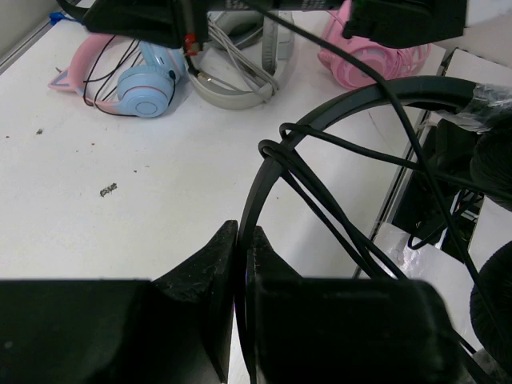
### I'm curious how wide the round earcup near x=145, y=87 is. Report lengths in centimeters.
roughly 8.3 centimeters

